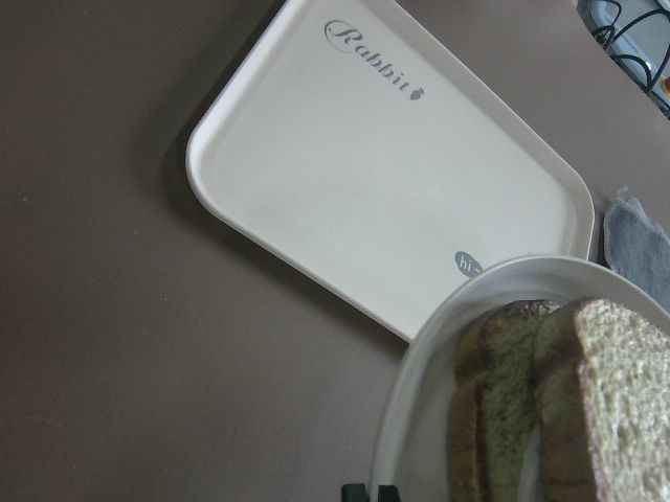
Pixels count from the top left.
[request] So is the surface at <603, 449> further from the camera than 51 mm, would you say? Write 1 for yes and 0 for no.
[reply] 1
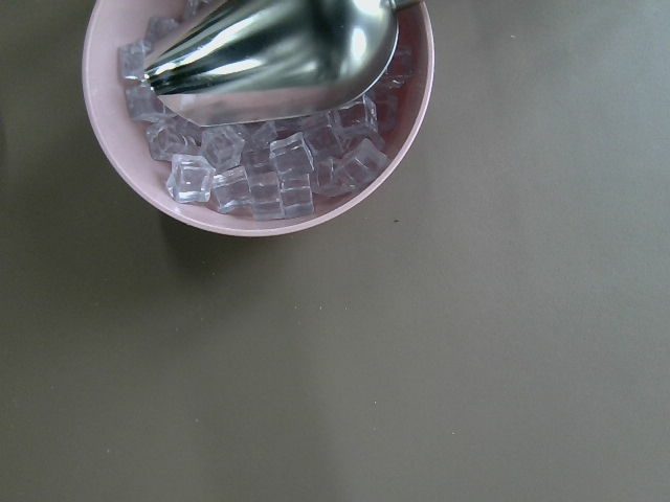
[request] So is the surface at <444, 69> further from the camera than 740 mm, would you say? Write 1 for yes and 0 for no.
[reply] 0
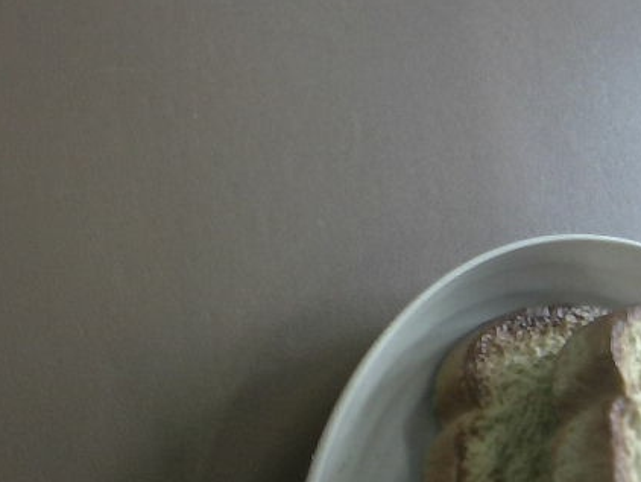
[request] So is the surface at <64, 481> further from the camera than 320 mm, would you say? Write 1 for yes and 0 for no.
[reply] 0
